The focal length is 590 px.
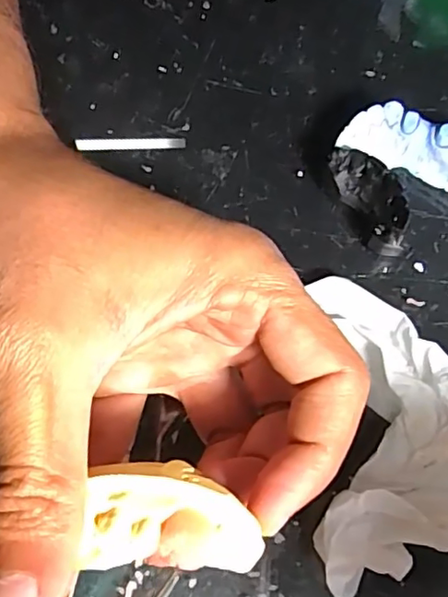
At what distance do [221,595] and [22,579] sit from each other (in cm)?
9.6

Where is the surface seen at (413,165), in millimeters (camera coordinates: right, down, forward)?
(78, -55, 236)

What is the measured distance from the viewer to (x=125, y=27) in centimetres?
26.6

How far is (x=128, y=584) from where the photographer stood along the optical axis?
194mm

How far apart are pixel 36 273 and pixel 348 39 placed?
19.2cm

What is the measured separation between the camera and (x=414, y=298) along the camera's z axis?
22.2 cm

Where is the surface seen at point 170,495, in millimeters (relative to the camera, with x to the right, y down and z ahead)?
(-12, 45, 138)

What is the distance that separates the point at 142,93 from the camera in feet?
0.834

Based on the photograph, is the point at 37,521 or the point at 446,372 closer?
the point at 37,521

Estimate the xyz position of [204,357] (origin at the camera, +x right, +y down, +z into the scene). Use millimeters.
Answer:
(-6, 18, 182)

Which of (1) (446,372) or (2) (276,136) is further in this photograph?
(2) (276,136)

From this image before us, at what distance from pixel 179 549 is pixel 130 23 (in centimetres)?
22.8

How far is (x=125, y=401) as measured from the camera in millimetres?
184

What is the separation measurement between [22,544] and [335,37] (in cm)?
23.5

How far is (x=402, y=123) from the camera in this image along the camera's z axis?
0.227 meters

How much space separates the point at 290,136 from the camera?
0.806ft

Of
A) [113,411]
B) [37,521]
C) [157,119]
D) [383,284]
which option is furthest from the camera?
[157,119]

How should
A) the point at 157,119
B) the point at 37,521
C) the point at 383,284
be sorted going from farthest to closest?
the point at 157,119 > the point at 383,284 > the point at 37,521

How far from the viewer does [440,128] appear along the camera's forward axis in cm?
22.4

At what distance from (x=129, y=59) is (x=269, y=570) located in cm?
21.5

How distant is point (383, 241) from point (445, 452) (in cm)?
7.8

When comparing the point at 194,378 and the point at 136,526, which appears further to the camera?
the point at 194,378

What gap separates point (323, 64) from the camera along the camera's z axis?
254 mm
